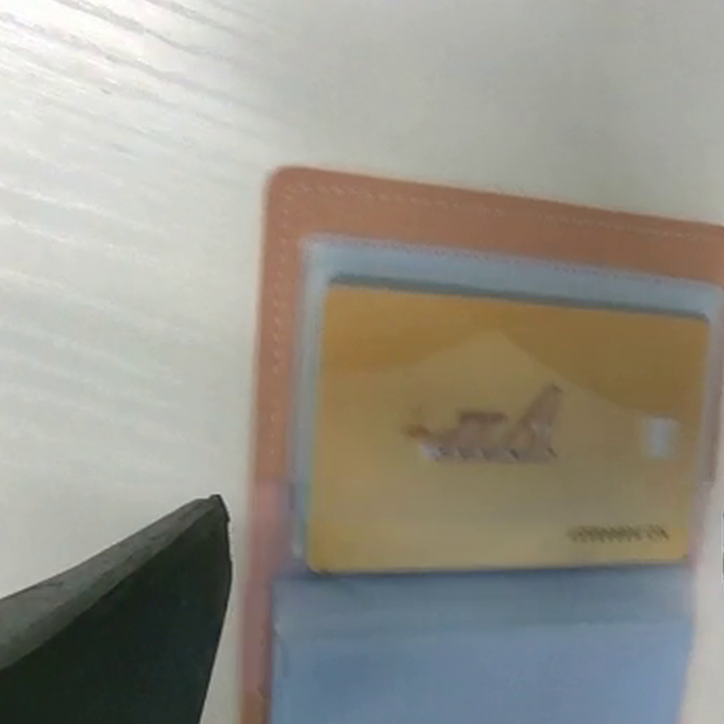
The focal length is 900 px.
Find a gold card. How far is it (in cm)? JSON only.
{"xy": [510, 409], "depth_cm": 18.3}
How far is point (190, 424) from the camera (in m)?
0.17
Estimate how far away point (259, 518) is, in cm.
16.9
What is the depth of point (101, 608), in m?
0.10
